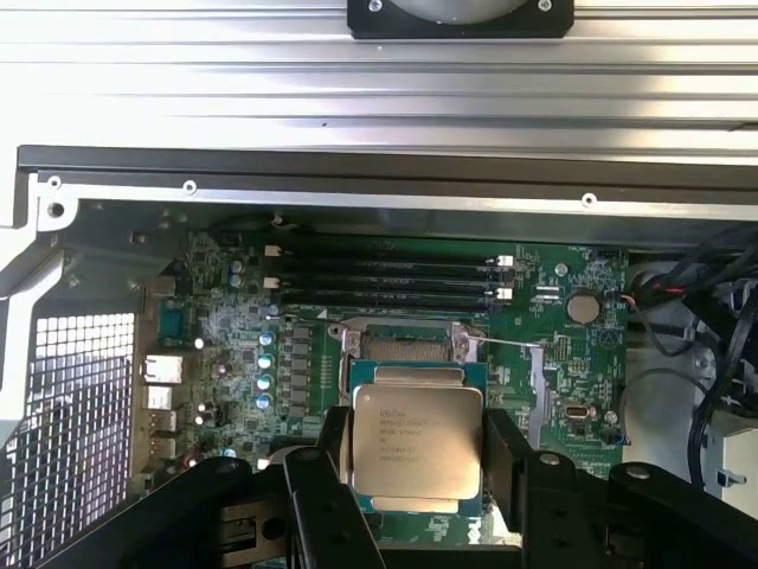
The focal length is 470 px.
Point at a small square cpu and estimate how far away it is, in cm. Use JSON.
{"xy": [413, 442], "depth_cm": 13.6}
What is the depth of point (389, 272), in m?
0.307
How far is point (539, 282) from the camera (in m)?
0.306
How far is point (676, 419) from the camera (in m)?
0.308
